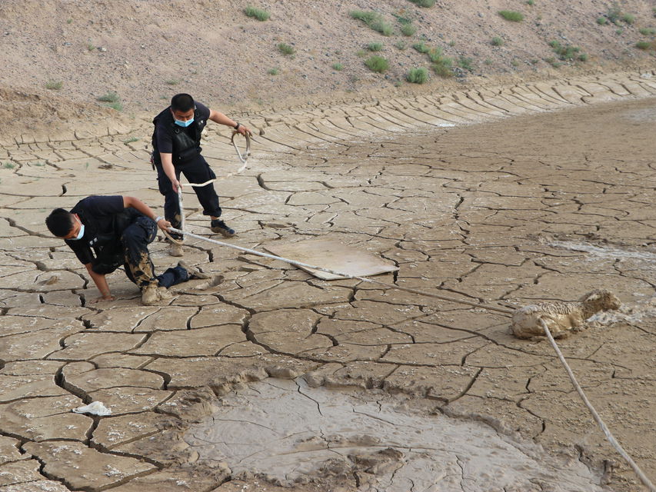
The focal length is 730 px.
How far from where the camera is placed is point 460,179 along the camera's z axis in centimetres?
747

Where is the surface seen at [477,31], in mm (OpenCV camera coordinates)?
(3046, -4365, 14708)

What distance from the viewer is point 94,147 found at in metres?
9.36

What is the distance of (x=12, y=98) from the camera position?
9.95 meters

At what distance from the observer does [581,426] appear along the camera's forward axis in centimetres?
291

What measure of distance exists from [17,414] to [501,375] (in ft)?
7.19

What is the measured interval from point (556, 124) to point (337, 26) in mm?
5019

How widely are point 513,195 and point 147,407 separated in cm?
441

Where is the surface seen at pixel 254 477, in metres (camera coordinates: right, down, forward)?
(-0.28, 0.88, 2.77)

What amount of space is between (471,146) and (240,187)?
3.21 metres

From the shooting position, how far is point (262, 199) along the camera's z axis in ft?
23.5

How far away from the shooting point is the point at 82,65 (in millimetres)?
11032

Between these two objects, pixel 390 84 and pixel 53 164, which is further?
pixel 390 84

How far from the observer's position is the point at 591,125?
10059mm

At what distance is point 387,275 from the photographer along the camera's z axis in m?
4.79

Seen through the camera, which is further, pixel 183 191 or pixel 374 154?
pixel 374 154

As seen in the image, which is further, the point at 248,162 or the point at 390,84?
the point at 390,84

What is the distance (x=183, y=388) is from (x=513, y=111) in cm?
959

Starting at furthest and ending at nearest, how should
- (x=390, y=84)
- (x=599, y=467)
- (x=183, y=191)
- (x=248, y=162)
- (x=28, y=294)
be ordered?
1. (x=390, y=84)
2. (x=248, y=162)
3. (x=183, y=191)
4. (x=28, y=294)
5. (x=599, y=467)

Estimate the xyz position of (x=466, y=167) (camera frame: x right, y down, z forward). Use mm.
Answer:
(1525, -860, 7983)

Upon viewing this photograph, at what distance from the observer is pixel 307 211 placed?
6643 mm

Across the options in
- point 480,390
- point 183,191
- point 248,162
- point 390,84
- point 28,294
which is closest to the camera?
point 480,390

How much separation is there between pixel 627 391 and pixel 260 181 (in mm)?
5322
